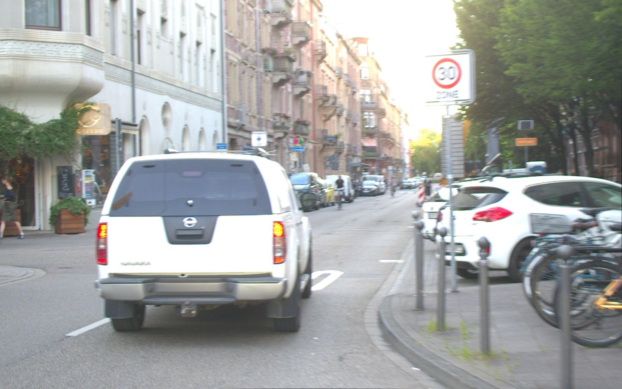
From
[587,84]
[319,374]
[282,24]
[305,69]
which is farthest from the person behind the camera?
[305,69]

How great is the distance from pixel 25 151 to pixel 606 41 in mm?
15237

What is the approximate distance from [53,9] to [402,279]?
16271mm

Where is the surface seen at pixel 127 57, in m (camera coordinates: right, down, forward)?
(-5.95, -4.34, 36.50)

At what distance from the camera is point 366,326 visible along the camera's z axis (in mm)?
11565

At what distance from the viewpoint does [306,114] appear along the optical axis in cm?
7904

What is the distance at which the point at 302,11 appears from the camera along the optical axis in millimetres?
78076

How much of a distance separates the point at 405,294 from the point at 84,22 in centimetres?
1787

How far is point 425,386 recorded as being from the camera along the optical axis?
26.9 feet

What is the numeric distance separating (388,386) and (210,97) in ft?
133

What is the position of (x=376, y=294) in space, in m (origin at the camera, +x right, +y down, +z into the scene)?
(0.91, 1.38, 14.89)

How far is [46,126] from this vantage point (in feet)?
96.7

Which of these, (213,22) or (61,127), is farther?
(213,22)

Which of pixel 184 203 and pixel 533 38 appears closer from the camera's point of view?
pixel 184 203

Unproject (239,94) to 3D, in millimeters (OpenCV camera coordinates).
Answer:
(-3396, -4672, 54633)

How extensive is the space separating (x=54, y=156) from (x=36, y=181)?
189 cm

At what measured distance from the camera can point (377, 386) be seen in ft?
26.9

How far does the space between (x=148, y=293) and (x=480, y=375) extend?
10.2 feet

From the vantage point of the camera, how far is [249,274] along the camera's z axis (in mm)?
9709

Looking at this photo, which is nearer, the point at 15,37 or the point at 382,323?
the point at 382,323

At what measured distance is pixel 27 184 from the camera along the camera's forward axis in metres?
30.1

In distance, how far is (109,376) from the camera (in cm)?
876

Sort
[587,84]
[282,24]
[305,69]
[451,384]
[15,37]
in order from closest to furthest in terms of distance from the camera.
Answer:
[451,384], [15,37], [587,84], [282,24], [305,69]
